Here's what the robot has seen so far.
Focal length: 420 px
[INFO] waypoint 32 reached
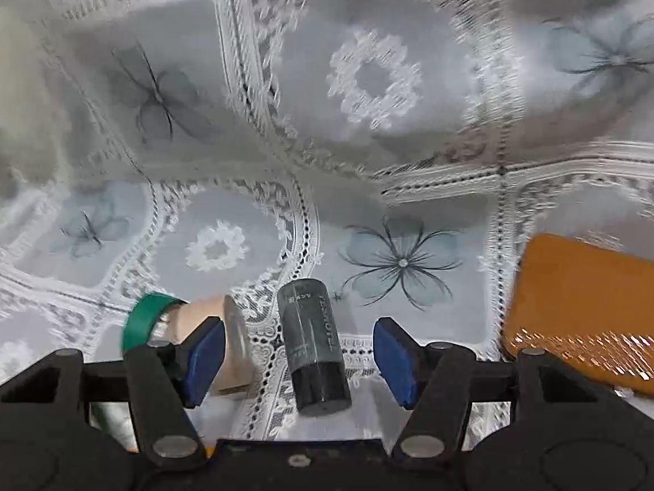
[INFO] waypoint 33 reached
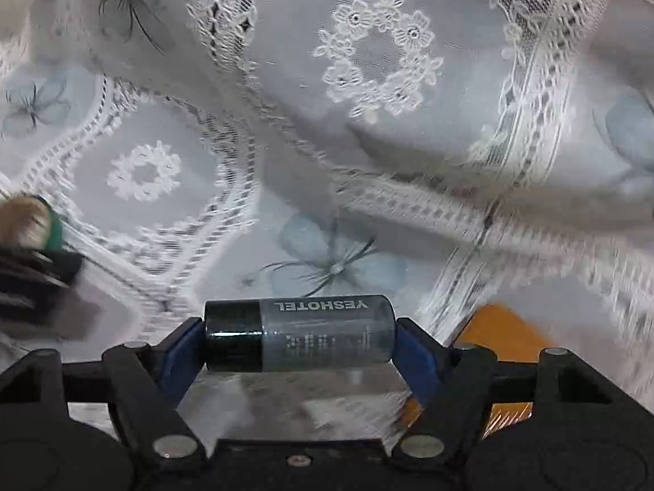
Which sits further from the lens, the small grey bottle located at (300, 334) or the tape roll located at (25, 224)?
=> Looking at the tape roll located at (25, 224) and the small grey bottle located at (300, 334), the one further back is the tape roll.
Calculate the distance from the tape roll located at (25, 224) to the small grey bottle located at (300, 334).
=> The distance separating the tape roll located at (25, 224) and the small grey bottle located at (300, 334) is roughly 6.8 inches.
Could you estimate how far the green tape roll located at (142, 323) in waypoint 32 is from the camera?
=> Relative to the camera, the green tape roll located at (142, 323) in waypoint 32 sits at a depth of 8.1 inches.
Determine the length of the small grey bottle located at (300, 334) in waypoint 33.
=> Judging from the image, the small grey bottle located at (300, 334) in waypoint 33 is about 2.3 inches long.
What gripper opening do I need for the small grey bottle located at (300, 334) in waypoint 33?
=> Width-wise, the small grey bottle located at (300, 334) in waypoint 33 comes in at 0.9 inches.
